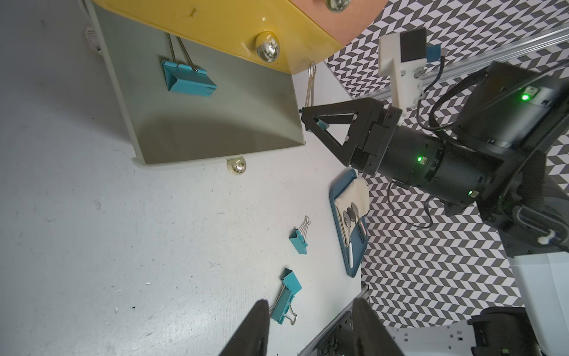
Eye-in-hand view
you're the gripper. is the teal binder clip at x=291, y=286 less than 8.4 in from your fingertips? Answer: Nope
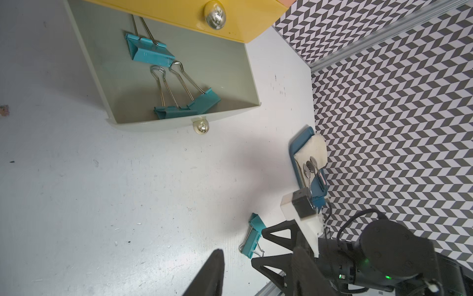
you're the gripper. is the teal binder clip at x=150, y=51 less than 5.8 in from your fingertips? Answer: Nope
